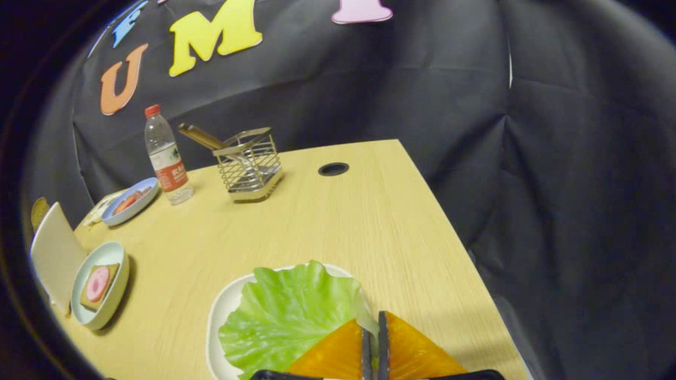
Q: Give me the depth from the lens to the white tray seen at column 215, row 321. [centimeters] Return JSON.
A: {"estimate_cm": 15.7}
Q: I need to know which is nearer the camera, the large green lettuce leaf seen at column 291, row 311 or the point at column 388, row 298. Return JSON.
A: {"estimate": "large green lettuce leaf seen at column 291, row 311"}
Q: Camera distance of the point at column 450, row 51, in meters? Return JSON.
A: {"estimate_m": 0.533}
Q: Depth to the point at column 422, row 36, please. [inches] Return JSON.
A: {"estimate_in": 20.7}
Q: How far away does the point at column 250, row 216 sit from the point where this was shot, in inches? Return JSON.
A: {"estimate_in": 13.7}
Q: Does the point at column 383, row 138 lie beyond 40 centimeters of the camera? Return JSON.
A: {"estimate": true}
